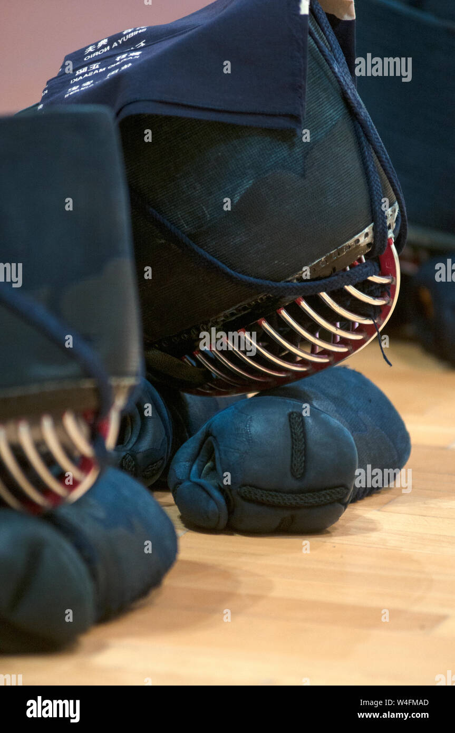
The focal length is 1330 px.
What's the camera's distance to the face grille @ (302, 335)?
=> 43.1 in
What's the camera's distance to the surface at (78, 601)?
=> 33.8 in
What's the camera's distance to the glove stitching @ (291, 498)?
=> 41.7 in
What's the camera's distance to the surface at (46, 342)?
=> 32.4 in
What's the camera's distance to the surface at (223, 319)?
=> 43.1 in
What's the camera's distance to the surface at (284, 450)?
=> 41.9 in
